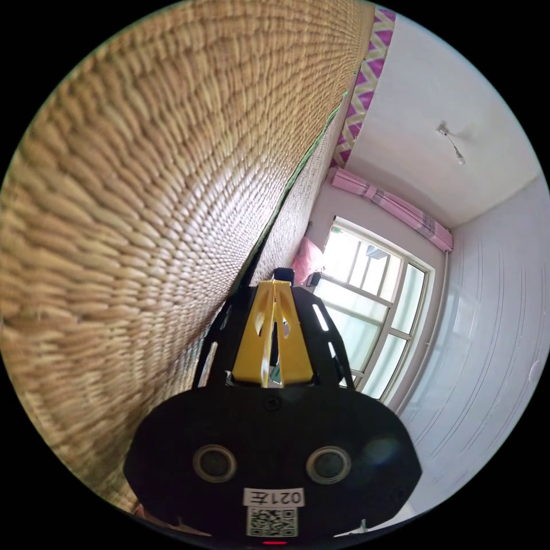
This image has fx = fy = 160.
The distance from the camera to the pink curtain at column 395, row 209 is 1.66 meters.
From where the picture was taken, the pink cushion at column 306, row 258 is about 1.24 meters away.
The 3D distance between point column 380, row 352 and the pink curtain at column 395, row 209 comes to 1.95 meters.
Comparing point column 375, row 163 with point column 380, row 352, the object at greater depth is point column 380, row 352.
